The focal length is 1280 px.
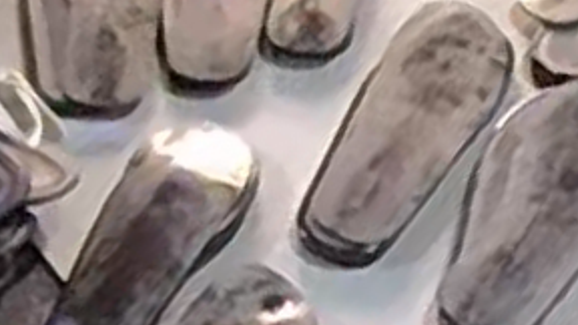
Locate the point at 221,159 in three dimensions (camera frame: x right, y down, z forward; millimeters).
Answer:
(-51, -2, 986)

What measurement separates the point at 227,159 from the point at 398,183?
13.2 cm

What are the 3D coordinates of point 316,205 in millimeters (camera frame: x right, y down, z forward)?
(21, 32, 959)

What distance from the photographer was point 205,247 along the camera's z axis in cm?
93.7

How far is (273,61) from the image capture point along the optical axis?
106.0 cm

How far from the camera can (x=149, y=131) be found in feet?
3.336

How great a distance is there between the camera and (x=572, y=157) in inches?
37.98

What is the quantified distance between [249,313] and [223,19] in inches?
11.78

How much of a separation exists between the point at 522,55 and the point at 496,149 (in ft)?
0.349

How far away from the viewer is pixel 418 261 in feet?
3.073

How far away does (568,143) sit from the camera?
38.36 inches

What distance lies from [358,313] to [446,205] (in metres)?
0.114

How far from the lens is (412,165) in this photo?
0.977 meters

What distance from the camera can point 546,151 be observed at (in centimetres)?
96.8

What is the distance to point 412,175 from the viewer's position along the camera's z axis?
97.3 centimetres

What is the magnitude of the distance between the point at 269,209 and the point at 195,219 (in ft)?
0.193

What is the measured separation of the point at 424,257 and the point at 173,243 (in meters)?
0.182

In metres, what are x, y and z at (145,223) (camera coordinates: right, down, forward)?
(-0.102, 0.044, 0.936)
